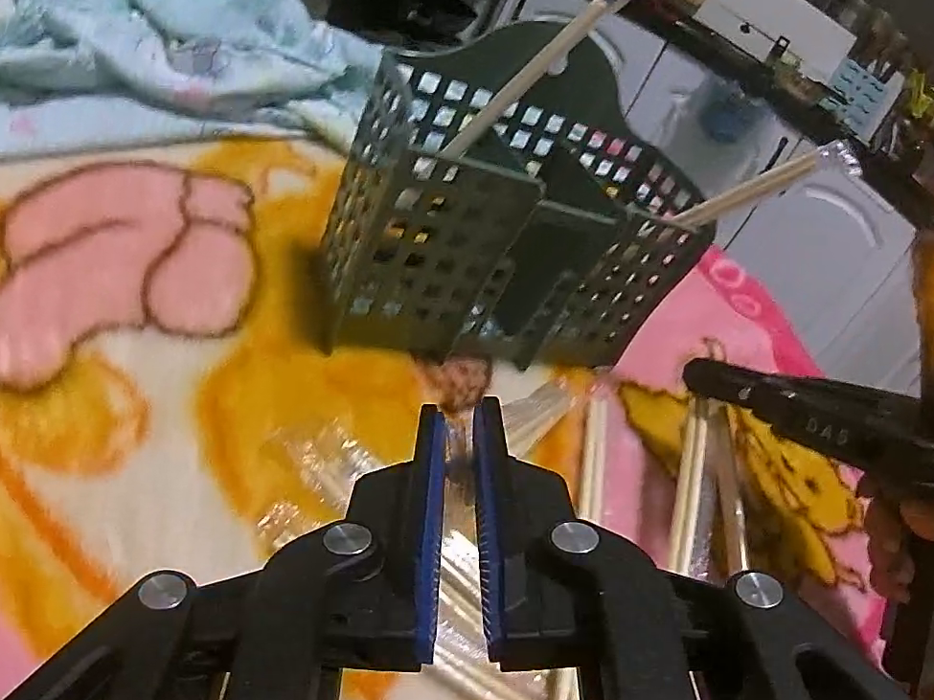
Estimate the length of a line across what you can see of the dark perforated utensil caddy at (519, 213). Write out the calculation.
Real size ≈ 17.2 cm
Opposite edges: (507, 358), (537, 22)
Apparent size = √((537 - 507)² + (358 - 22)²) = 337 px
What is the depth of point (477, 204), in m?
0.237
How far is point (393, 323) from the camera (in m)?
0.273
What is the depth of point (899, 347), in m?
1.035
